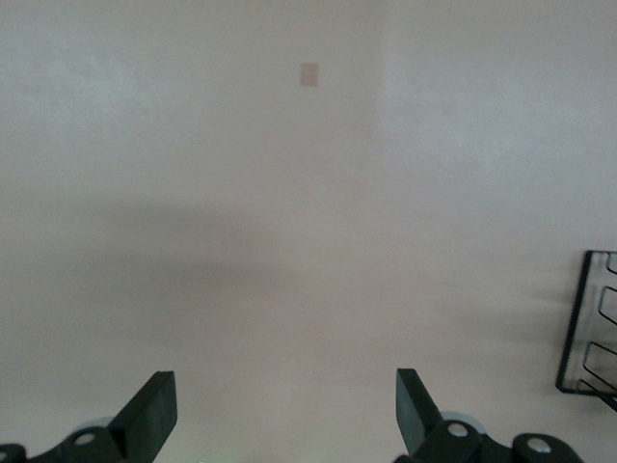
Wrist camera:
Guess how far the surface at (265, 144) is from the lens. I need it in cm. 52.3 cm
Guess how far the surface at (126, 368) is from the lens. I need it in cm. 59.7 cm
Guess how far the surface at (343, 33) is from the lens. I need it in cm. 49.2 cm
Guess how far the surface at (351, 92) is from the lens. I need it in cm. 50.6 cm
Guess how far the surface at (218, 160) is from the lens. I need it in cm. 53.0 cm
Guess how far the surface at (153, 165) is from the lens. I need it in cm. 53.4 cm
